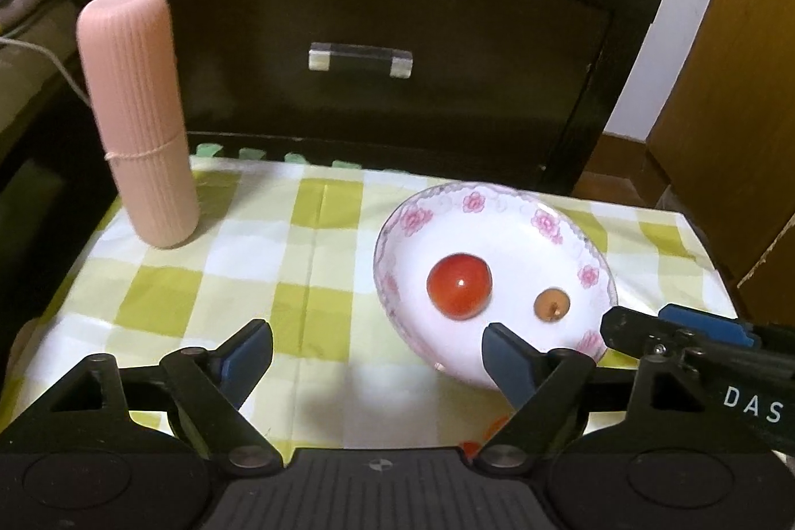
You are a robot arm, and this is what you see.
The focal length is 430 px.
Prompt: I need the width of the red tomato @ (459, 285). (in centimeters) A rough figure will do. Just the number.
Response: 4

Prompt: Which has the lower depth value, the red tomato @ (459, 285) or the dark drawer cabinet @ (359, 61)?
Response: red tomato

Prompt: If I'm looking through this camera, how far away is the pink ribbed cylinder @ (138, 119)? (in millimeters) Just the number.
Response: 224

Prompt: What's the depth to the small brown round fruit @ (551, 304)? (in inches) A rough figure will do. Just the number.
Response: 11

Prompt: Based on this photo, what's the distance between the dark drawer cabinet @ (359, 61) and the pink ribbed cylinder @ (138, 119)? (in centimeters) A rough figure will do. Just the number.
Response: 20

